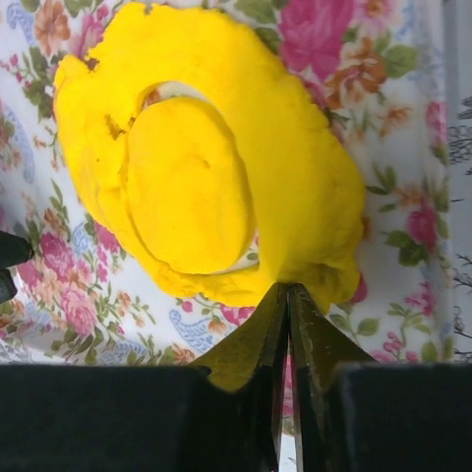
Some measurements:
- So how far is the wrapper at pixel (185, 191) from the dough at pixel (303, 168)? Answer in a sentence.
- The distance separating the wrapper at pixel (185, 191) and the dough at pixel (303, 168) is roughly 47 mm.
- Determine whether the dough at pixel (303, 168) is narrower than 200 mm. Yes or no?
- yes
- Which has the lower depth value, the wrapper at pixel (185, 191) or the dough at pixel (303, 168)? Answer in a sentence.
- Measured from the camera, the closer of the wrapper at pixel (185, 191) and the dough at pixel (303, 168) is the dough.
